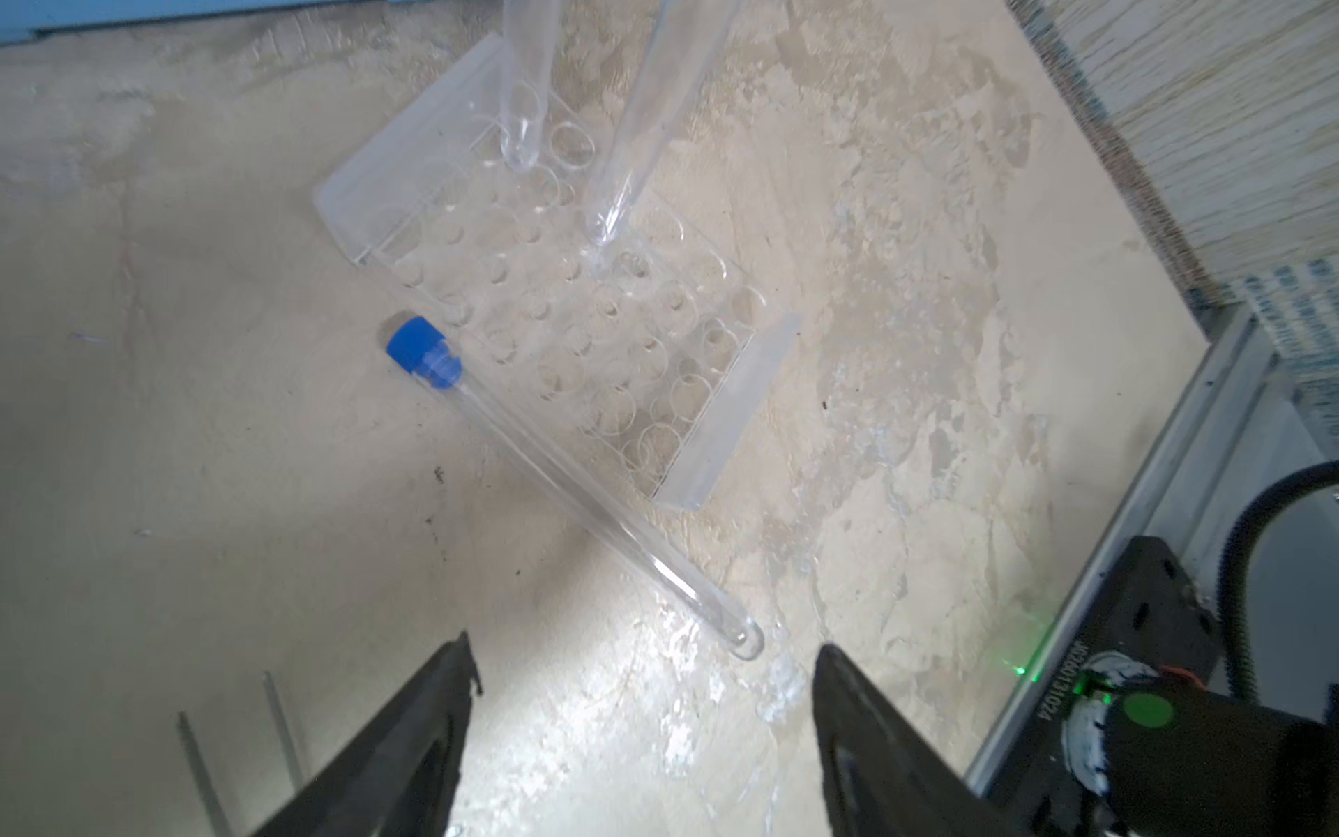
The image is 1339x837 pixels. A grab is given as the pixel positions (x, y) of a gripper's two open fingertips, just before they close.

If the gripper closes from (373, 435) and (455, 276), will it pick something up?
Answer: Yes

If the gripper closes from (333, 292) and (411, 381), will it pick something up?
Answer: No

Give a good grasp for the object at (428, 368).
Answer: [[384, 403], [470, 317]]

